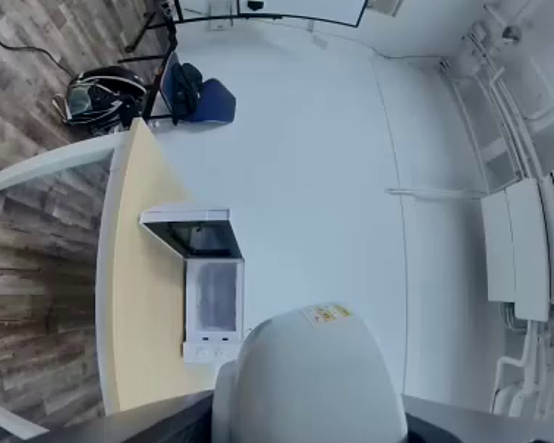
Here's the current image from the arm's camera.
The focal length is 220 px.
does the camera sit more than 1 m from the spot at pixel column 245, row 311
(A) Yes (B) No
(B) No
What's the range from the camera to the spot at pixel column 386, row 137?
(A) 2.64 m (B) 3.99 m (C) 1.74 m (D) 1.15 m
(C) 1.74 m
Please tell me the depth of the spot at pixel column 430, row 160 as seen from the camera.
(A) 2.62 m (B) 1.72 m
(B) 1.72 m
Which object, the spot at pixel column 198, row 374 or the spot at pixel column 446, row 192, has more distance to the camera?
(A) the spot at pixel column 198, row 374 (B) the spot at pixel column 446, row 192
(B) the spot at pixel column 446, row 192
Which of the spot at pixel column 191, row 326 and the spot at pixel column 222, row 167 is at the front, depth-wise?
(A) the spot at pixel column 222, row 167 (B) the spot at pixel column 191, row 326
(B) the spot at pixel column 191, row 326
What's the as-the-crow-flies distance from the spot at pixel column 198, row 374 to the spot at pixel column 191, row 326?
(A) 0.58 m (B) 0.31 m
(B) 0.31 m
